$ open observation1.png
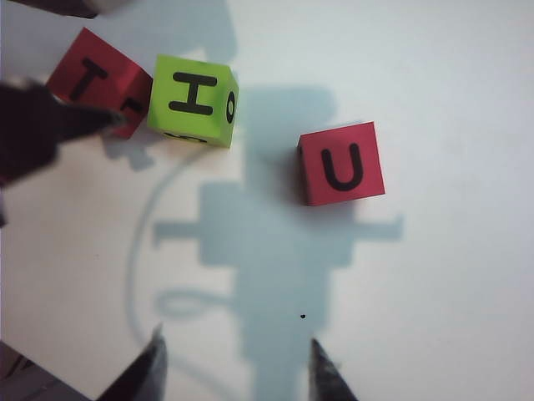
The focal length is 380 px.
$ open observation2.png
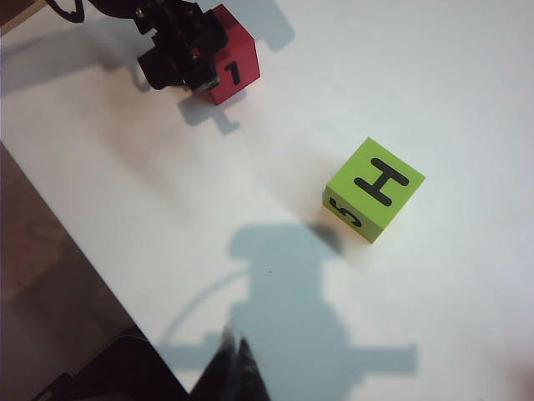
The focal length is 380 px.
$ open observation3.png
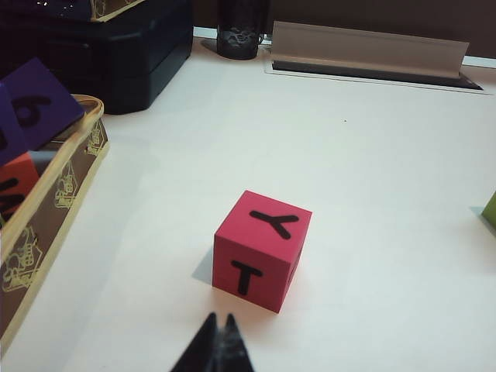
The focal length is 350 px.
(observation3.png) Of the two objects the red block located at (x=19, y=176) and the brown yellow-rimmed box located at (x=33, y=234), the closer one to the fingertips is the brown yellow-rimmed box.
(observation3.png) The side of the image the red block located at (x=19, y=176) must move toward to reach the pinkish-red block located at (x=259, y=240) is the right.
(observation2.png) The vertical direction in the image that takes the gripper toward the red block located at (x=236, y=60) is up.
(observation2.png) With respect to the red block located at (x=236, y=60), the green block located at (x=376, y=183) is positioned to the right in the frame.
